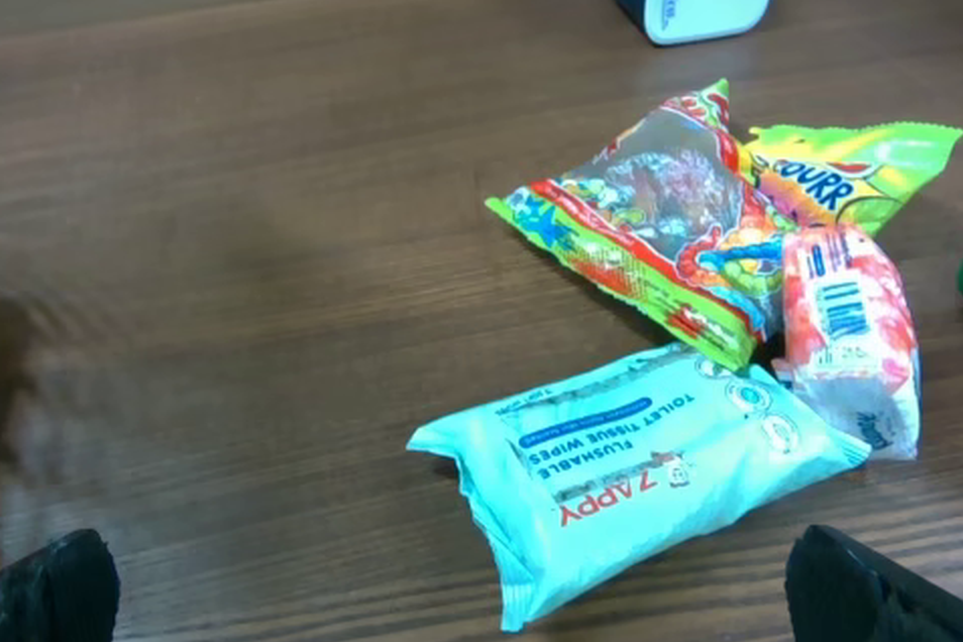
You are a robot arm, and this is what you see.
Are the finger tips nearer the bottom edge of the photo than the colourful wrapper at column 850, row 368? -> Yes.
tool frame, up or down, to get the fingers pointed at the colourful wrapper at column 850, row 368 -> It's down.
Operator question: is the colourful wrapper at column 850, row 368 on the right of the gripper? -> yes
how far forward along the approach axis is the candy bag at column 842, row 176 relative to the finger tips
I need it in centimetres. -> 21.6 centimetres in the pointing direction.
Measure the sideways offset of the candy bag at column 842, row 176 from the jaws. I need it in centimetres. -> Probably 17.1 centimetres right.
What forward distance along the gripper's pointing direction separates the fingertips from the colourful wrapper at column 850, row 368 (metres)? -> It's 0.114 metres.
